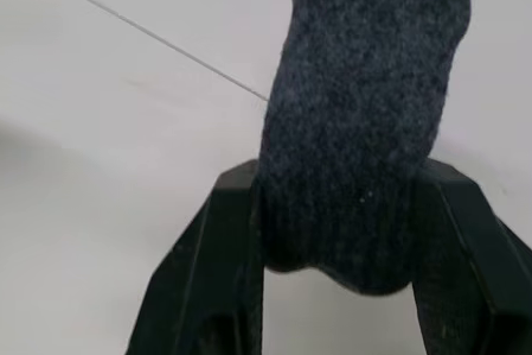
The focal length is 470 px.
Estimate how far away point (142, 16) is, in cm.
22.1
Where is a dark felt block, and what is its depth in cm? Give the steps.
Position in the image: (377, 29)
Edge pixels: (270, 98), (435, 136)
Size in the image = sqrt((435 - 270)**2 + (136 - 98)**2) = 169 px
True size ~ 3.1 cm
Distance from the camera = focal length * true size / size in the image = 470 * 3.1 / 169 = 8.6 cm
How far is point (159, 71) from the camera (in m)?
0.209
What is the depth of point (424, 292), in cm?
7.9
